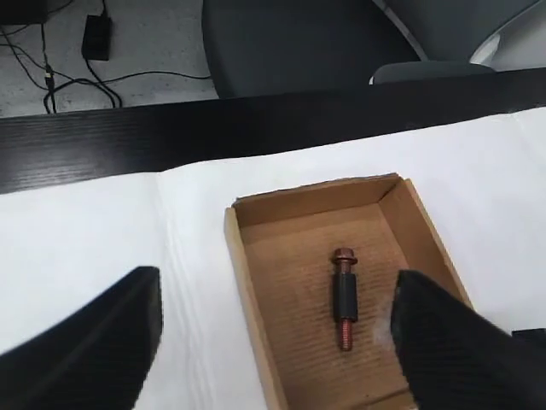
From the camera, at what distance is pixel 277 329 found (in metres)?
0.302

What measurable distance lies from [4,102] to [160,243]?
3.621 feet

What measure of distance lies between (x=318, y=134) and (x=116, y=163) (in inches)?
7.28

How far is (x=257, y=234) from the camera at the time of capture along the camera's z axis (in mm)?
335

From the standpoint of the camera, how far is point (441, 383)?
91 millimetres

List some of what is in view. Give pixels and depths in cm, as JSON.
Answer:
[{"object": "box", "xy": [241, 272], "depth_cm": 28.1}]

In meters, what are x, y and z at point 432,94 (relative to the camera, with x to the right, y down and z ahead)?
(0.177, -0.103, 0.473)

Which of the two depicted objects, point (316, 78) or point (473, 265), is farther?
point (316, 78)

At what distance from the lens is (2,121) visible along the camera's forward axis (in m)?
0.337

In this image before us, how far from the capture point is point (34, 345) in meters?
0.077

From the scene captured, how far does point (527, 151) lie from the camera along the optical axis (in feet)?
1.507

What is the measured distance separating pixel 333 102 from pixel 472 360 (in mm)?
374

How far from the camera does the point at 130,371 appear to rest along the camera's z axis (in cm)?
9.8

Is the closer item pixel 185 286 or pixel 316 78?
pixel 185 286

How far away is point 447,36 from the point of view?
834mm

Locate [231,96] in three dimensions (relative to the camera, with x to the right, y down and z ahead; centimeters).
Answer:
(-8.5, -18.2, 84.7)

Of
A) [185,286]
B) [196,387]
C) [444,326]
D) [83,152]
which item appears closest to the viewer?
[444,326]

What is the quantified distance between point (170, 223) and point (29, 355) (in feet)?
0.838
